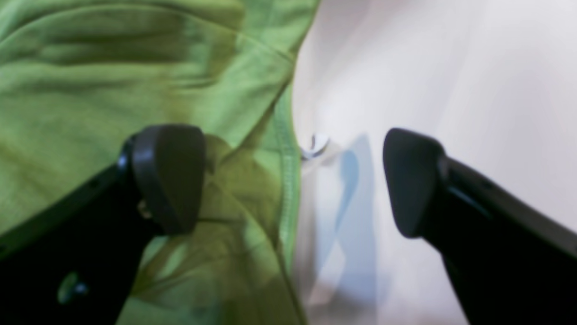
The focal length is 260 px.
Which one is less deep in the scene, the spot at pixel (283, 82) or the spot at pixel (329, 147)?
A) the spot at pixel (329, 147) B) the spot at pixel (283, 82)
B
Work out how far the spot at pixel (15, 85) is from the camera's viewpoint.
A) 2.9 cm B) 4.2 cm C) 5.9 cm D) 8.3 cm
D
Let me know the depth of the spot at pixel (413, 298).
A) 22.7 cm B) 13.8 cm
B
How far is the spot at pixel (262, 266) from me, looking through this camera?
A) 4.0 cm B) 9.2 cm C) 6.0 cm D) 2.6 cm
B
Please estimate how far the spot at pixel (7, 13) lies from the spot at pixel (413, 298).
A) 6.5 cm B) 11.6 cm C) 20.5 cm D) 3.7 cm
C
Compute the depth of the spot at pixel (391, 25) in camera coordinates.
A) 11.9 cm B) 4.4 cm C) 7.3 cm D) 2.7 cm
A
